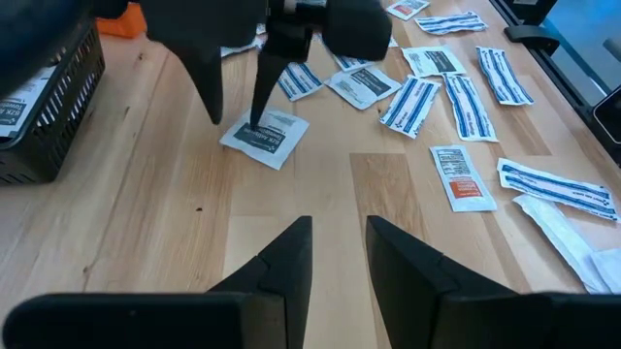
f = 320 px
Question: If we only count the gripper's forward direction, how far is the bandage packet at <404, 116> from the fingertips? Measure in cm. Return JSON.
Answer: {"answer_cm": 18.3}

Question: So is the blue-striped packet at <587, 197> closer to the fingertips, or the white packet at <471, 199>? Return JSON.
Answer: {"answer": "white packet"}

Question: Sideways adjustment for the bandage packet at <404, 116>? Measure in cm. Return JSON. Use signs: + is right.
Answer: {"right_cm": 7.0}

